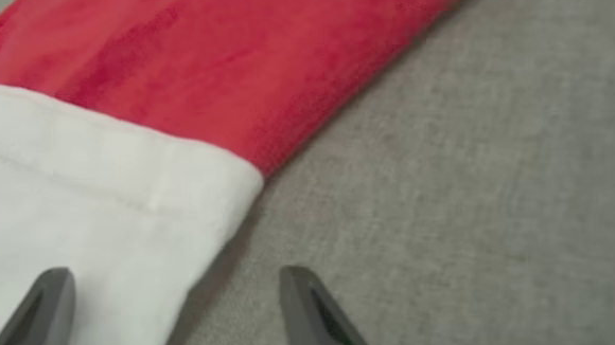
**Question:** Could you check which is nearer to the camera, pixel <426, 315> or pixel <355, 121>?
**Answer:** Pixel <426, 315>

**Question:** Estimate the distance between the camera and pixel <527, 119>.
**Answer:** 11.8 centimeters

**Question:** Pixel <69, 184> further away than pixel <418, 47>?
**Answer:** No

**Question:** distance from pixel <69, 184> to pixel <418, 47>?
**Answer:** 9.0 centimeters

**Question:** If you measured straight from pixel <355, 121> to pixel <426, 315> with a ruler, what would you get?
**Answer:** 5.0 centimeters

**Question:** How far is it from pixel <533, 123> over to pixel <44, 82>?
**Answer:** 11.7 centimeters

